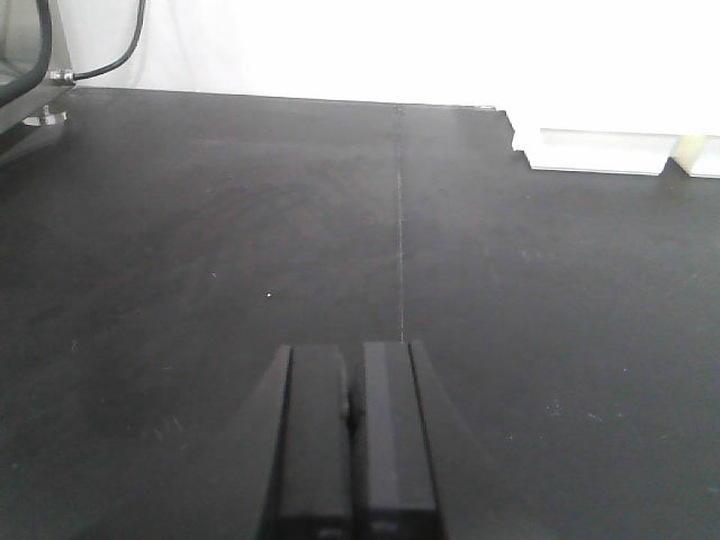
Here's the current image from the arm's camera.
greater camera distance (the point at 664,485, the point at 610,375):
point at 610,375
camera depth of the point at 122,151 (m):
0.597
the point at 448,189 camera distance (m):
0.534
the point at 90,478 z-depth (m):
0.265
